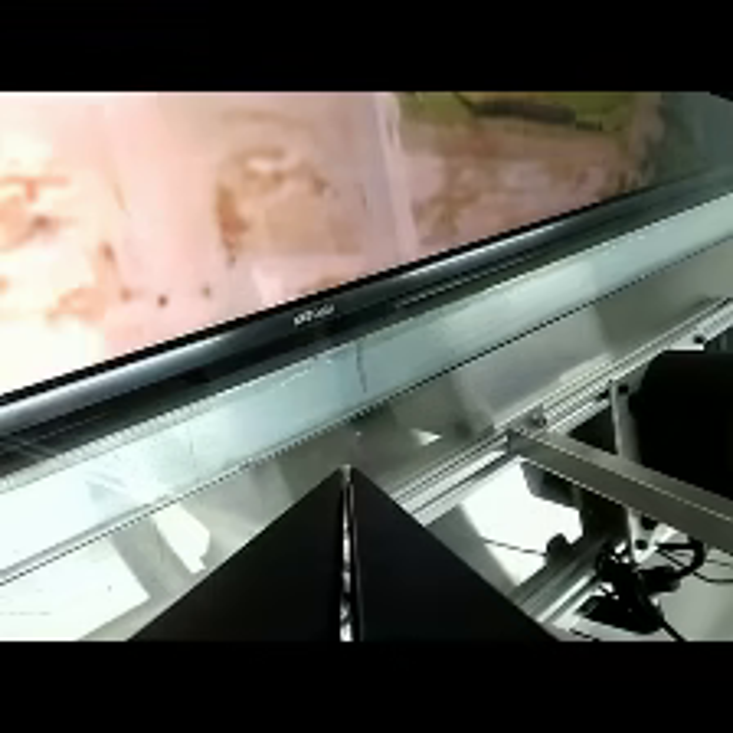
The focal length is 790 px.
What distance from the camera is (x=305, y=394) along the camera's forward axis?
0.417 meters

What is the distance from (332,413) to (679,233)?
1.332 ft

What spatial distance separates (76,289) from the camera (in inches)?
13.75

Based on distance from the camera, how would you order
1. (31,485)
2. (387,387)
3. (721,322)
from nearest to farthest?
(31,485), (387,387), (721,322)

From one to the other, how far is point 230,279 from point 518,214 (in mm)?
242

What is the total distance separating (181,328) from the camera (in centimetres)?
38.5

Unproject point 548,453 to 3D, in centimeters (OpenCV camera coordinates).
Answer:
(12.5, 4.5, 47.7)

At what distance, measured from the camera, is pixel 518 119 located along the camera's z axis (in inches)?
21.26

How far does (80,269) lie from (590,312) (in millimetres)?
394

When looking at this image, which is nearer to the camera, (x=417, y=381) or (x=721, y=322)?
(x=417, y=381)

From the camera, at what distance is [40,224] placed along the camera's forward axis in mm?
336

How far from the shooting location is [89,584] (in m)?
0.356

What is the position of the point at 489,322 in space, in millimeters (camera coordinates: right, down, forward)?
(96, -37, 511)

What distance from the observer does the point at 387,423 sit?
1.532 feet

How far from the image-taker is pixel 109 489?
1.146 feet

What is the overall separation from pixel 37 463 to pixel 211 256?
0.130 m

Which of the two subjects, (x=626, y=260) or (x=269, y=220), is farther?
(x=626, y=260)

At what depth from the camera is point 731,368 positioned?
565mm

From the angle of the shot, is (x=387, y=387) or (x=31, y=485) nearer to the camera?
(x=31, y=485)

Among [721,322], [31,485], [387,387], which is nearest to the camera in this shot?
[31,485]

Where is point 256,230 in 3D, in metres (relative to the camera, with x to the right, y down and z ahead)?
(-0.044, -0.077, 0.409)

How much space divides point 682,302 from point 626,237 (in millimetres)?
128

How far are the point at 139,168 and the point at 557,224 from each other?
0.338 m
